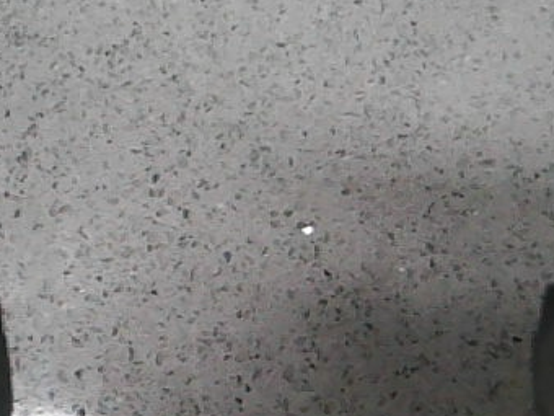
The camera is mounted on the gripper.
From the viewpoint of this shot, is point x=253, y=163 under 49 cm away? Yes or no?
yes
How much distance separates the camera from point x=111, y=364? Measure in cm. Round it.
24 cm
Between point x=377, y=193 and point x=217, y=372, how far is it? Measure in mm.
73 mm
